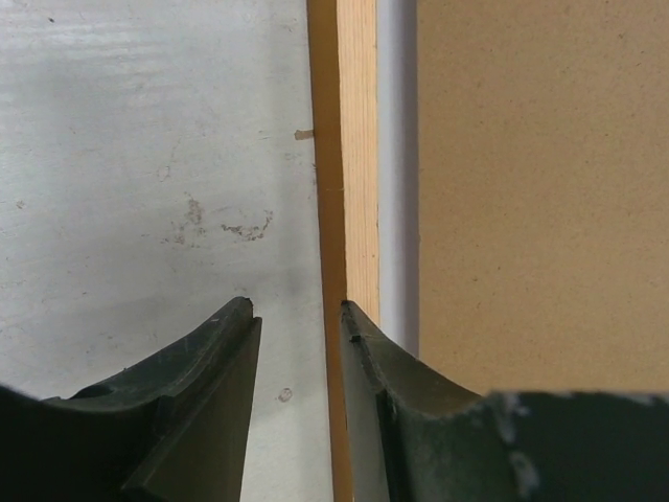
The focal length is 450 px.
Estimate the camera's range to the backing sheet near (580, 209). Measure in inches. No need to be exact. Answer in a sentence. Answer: Along the camera's viewing axis, the backing sheet near (580, 209) is 9 in out.
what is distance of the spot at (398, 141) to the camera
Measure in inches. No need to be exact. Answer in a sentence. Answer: The estimated depth of the spot at (398, 141) from the camera is 7 in.
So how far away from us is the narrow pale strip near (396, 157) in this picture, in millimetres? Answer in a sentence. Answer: The z-distance from the camera to the narrow pale strip near (396, 157) is 183 mm.
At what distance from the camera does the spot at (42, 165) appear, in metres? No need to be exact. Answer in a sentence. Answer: In camera coordinates, the spot at (42, 165) has a depth of 0.13 m.
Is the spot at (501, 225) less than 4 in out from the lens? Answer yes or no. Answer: no
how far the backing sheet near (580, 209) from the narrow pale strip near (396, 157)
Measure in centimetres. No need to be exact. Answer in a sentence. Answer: The narrow pale strip near (396, 157) lies at a distance from the backing sheet near (580, 209) of about 10 cm.
